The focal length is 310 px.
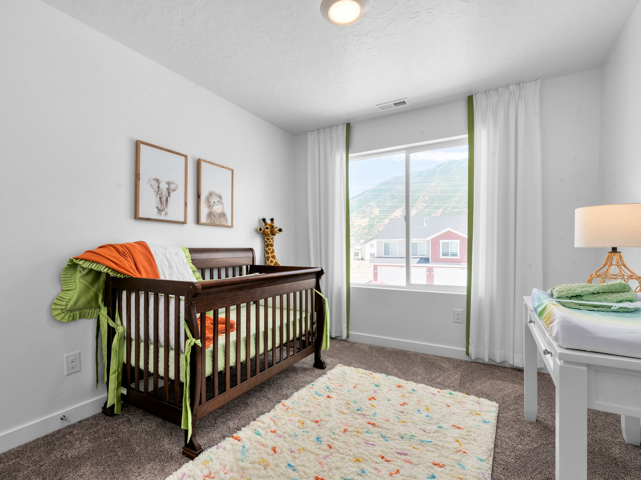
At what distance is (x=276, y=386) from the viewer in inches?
85.3

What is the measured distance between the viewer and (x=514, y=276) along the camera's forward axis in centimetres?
256

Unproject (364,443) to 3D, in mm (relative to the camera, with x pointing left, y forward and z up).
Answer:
(-217, 1547, -1010)

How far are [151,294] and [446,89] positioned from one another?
272cm

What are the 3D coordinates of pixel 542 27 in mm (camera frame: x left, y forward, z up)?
(-1329, 1905, 1277)

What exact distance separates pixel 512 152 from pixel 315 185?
1876 mm

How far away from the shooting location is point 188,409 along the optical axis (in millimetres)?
1408

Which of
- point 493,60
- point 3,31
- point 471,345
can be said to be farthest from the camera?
point 471,345

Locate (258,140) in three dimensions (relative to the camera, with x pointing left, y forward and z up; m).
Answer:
(0.65, 3.18, 1.03)

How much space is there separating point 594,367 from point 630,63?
199 cm

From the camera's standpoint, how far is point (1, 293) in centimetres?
147

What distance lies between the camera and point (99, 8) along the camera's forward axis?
1.67 metres

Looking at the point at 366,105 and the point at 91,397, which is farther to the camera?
the point at 366,105

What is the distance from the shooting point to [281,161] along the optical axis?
139 inches

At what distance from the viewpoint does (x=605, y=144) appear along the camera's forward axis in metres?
2.26

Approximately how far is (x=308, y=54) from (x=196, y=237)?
5.26 ft

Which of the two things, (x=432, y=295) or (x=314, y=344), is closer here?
(x=314, y=344)

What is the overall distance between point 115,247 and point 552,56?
311 centimetres

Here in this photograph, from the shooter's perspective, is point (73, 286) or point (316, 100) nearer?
point (73, 286)

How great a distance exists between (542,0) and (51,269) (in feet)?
9.89

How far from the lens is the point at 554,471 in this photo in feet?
4.52

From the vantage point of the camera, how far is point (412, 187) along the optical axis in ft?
10.4

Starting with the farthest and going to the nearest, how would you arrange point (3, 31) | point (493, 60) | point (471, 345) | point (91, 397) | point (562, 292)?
point (471, 345) > point (493, 60) > point (91, 397) > point (3, 31) > point (562, 292)
